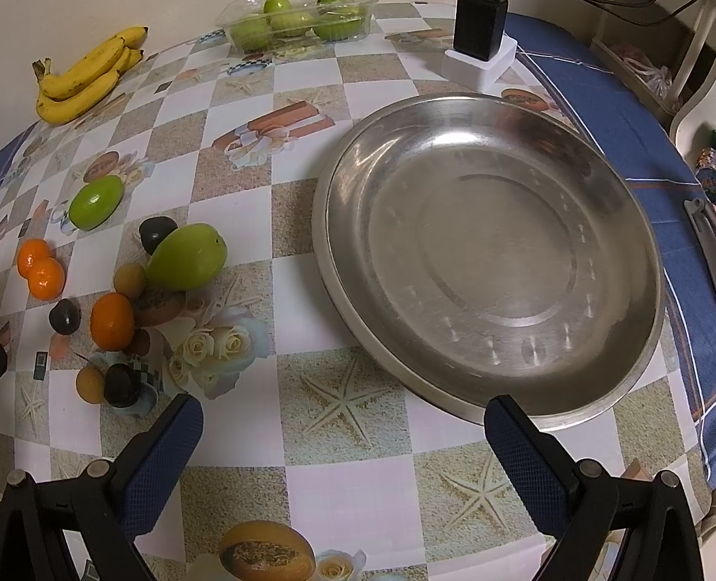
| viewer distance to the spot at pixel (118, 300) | 166 mm |
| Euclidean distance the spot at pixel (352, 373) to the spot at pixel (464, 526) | 103 mm |
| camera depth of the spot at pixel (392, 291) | 187 mm |
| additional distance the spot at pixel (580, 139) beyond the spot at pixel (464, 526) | 64 mm |
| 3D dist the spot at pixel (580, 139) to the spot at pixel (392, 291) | 192 mm |
